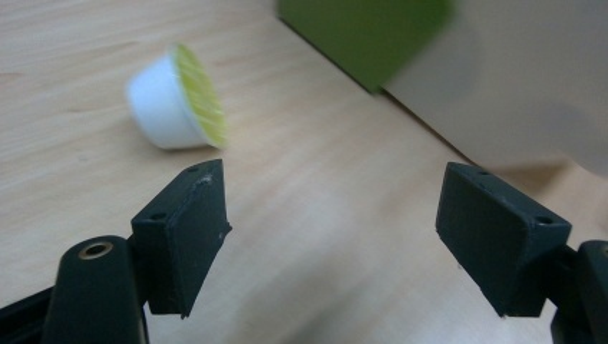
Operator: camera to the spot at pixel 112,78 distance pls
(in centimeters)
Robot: 20.1
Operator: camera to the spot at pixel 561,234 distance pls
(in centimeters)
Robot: 6.5
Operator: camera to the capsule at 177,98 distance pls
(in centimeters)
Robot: 13.9
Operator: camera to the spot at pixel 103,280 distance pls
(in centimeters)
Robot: 5.6
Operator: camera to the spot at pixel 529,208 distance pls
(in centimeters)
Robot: 7.1
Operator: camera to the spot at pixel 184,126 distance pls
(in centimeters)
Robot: 14.6
